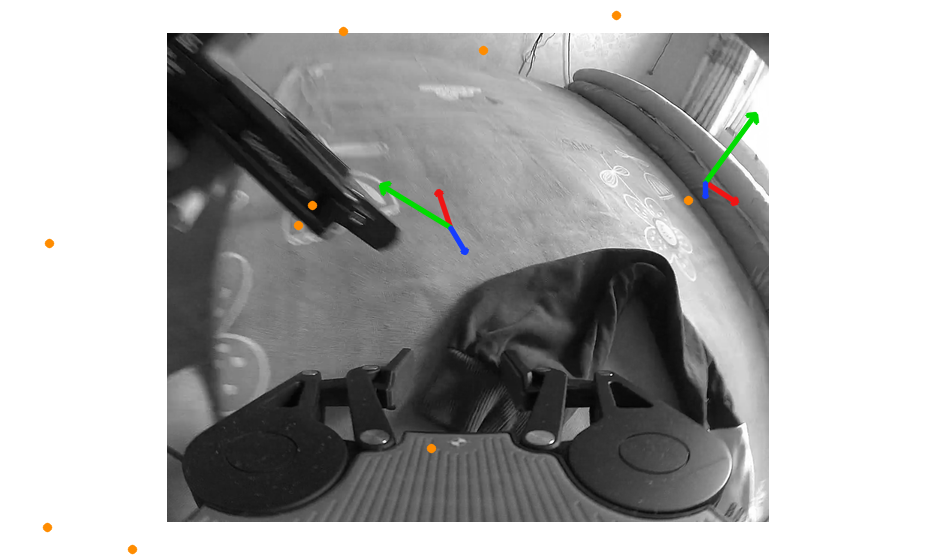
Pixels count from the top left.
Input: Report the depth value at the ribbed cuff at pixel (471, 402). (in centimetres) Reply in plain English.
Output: The depth of the ribbed cuff at pixel (471, 402) is 15.6 cm.
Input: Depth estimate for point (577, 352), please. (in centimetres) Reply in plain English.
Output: Point (577, 352) appears at a camera distance of 18.4 cm.
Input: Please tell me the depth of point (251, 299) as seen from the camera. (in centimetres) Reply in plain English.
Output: Point (251, 299) appears at a camera distance of 16.5 cm.
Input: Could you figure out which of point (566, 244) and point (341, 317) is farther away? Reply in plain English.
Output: Of the pair point (566, 244) and point (341, 317), the one farther out is point (566, 244).
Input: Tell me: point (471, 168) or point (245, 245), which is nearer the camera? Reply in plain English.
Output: Depth-wise, of point (471, 168) and point (245, 245), the nearer is point (245, 245).
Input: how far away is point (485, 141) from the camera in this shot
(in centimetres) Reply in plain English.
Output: Point (485, 141) appears at a camera distance of 34.7 cm.
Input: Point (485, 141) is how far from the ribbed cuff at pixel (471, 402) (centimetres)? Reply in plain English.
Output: Going straight from the ribbed cuff at pixel (471, 402) to point (485, 141) covers 33.2 cm.
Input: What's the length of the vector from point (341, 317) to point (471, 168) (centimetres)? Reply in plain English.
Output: The actual distance between point (341, 317) and point (471, 168) is close to 22.2 cm.
